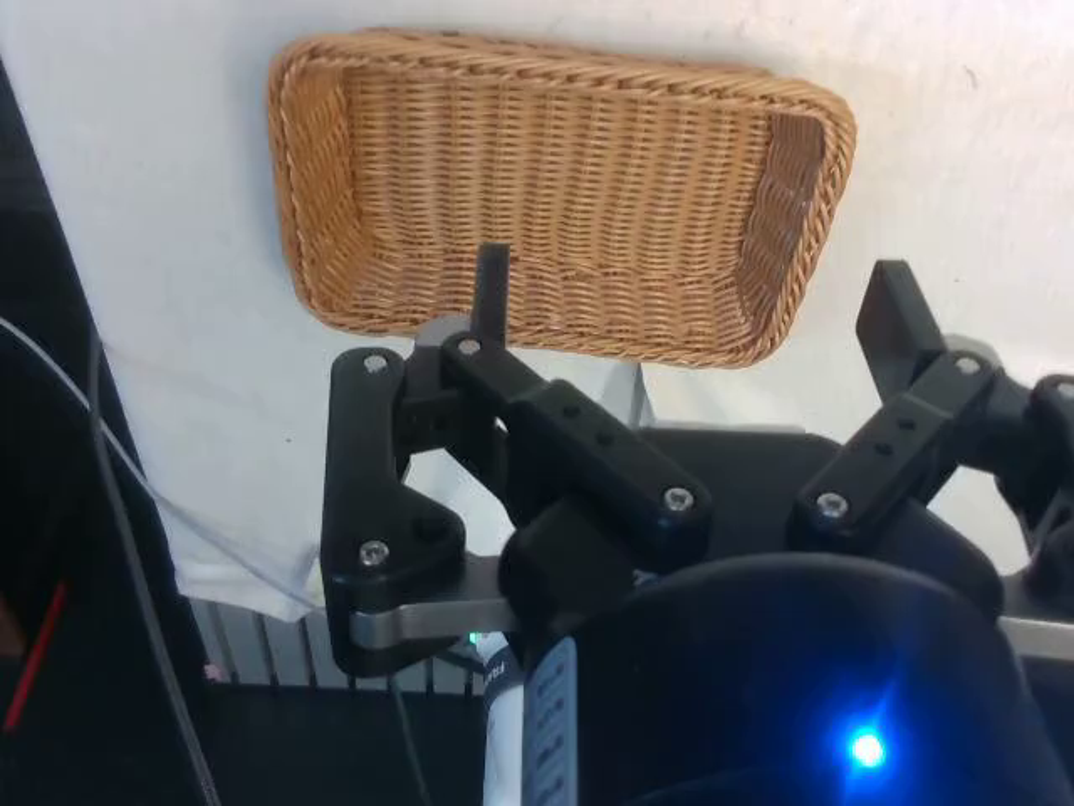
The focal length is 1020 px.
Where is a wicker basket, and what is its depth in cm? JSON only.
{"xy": [662, 193], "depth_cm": 60.0}
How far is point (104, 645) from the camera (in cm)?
133.4
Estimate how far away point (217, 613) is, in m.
0.963
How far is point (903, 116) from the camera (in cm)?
57.1
